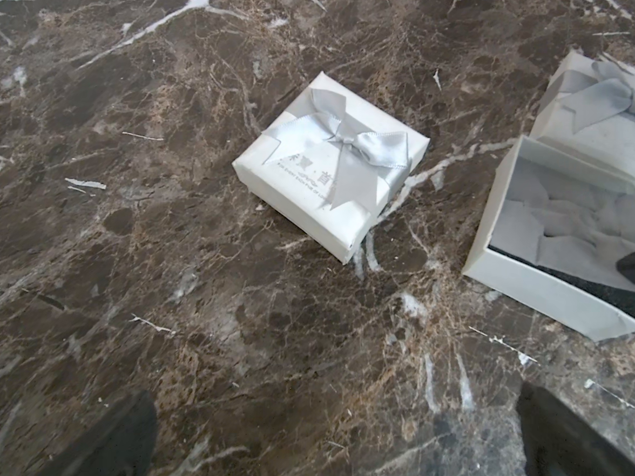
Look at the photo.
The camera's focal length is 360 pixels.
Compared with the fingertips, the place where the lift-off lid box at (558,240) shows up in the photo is higher.
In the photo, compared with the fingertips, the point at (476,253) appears higher.
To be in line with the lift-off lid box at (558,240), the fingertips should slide 10.0 centimeters to the right.
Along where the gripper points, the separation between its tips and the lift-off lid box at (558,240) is 7.7 centimeters.
